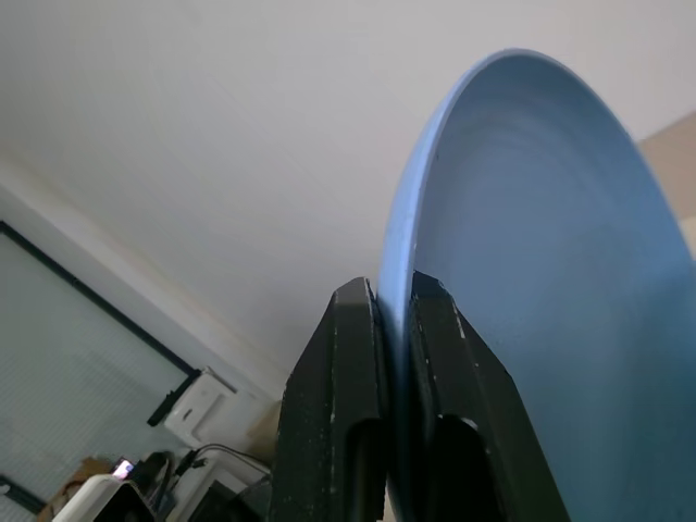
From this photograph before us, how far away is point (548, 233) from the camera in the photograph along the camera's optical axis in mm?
158

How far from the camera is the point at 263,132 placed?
0.836 metres

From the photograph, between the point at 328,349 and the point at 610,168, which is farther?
the point at 610,168

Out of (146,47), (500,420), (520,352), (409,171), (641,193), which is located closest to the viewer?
(500,420)

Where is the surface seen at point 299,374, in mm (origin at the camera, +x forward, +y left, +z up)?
(67, 6, -18)

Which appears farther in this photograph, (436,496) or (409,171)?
(409,171)

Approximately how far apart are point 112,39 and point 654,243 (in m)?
0.957

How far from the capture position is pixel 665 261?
188mm

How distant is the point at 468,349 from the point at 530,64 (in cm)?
11.4

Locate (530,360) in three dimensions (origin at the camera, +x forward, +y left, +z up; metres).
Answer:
(0.136, -0.061, -0.032)

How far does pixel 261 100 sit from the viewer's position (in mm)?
793

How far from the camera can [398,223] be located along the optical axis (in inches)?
3.34

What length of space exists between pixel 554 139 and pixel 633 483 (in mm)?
125

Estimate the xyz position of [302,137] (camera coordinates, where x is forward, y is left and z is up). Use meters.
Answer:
(0.808, 0.072, 0.231)

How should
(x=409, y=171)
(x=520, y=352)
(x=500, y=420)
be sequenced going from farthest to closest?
(x=520, y=352), (x=409, y=171), (x=500, y=420)

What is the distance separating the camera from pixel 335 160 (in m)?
0.815

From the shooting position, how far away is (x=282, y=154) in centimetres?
85.5

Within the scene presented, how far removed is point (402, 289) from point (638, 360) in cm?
14.5

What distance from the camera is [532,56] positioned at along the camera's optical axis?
0.136 m

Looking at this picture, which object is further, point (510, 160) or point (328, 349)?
point (510, 160)

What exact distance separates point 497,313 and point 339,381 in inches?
3.34

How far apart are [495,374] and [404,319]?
0.017 meters

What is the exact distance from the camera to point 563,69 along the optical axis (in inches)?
5.86
